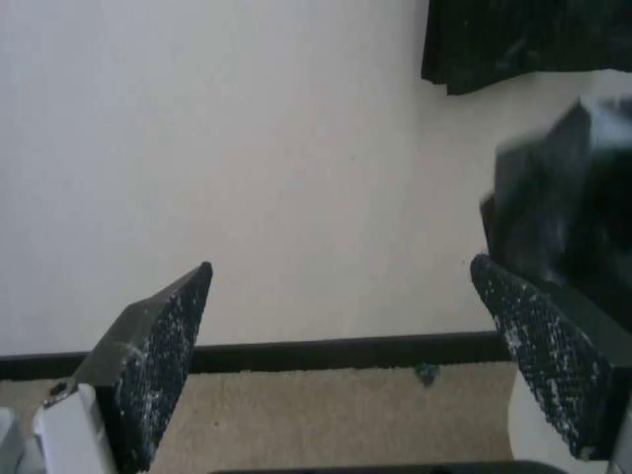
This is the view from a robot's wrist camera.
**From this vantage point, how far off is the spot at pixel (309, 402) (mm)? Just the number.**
622

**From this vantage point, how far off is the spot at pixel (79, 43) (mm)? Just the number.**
490

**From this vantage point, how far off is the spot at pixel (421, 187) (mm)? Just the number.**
552

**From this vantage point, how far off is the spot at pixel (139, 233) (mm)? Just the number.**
609

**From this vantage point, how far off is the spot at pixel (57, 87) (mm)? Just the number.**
515

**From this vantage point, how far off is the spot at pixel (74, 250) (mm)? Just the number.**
624

